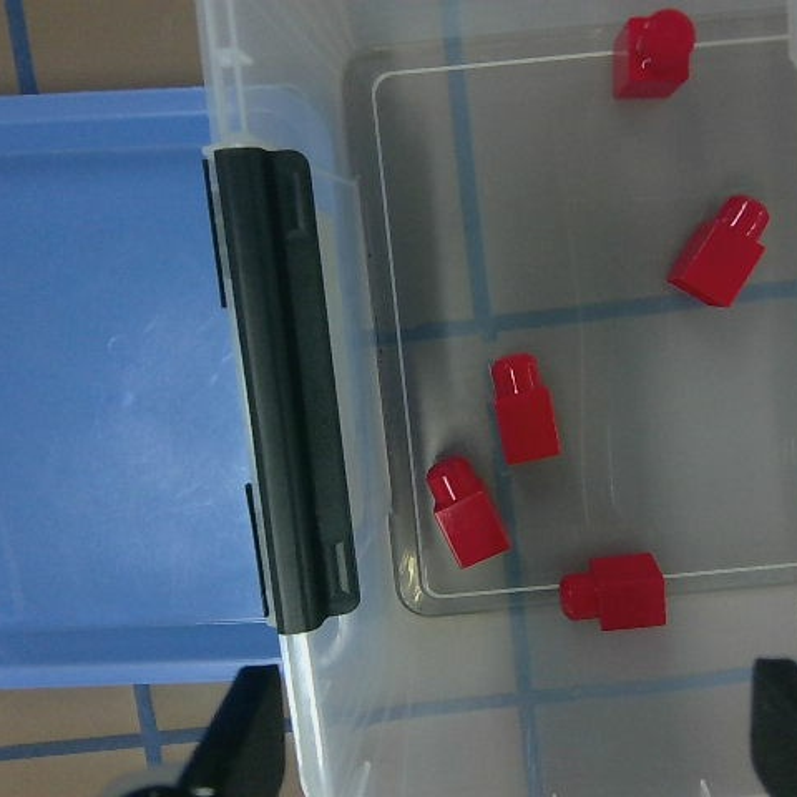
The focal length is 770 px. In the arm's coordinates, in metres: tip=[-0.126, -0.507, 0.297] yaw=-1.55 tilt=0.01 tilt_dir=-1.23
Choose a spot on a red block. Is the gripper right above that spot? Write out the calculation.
Red block: pixel (716, 264)
Spot straight below the gripper: (473, 444)
Error right in the image ≈ 0.128 m
Error up in the image ≈ 0.098 m
Image right, in the arm's axes = (cos(yaw), sin(yaw)) = (cos(-1.55), sin(-1.55)) = (0.021, -1.000)
Image up, in the arm's axes = (-sin(yaw), cos(yaw)) = (1.000, 0.021)
Move = error right × image right + error up × image up = 0.128 × (0.021, -1.000) + 0.098 × (1.000, 0.021) = (0.101, -0.126) m
Target = tip + move = (-0.126, -0.507) + (0.101, -0.126) = (-0.025, -0.633) m
Distance to move = √(0.101² + (-0.126)²) = 0.161 m
Lined up (within 0.02 m)? 0.161 ≥ 0.02, so no
